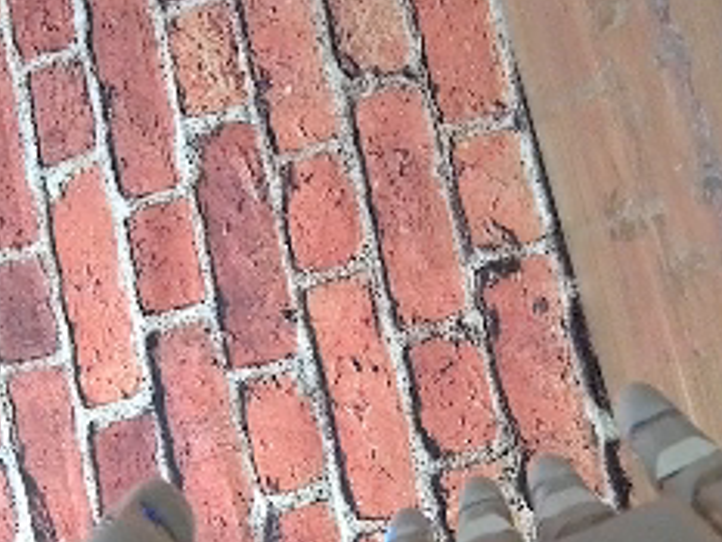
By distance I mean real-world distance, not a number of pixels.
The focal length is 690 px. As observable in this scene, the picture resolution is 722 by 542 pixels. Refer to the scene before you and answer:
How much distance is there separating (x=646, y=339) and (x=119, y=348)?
41.2cm

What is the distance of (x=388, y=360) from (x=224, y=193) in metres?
0.188

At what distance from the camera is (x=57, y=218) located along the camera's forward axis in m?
0.610

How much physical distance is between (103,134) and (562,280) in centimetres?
39.9

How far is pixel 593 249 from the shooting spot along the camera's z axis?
1.459ft

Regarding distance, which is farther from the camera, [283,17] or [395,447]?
[283,17]

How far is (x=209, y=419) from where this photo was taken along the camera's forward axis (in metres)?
0.550

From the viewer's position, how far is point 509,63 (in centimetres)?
56.6

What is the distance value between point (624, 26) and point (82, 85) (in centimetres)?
47.5

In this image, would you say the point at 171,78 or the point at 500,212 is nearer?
the point at 500,212

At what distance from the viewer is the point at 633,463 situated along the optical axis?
0.481 metres

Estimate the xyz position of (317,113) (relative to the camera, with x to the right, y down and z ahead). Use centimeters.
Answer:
(-3.4, -11.4, 58.6)

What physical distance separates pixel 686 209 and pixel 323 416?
12.73 inches

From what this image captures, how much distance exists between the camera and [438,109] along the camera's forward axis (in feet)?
1.866

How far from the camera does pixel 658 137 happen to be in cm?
30.1

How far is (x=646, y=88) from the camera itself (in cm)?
30.4

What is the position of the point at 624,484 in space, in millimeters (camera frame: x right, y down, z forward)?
(194, 145, 485)

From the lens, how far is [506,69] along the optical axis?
565 millimetres

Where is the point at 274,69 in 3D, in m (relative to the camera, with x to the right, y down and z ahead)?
(-0.070, -0.148, 0.600)

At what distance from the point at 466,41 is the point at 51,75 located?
1.174 ft
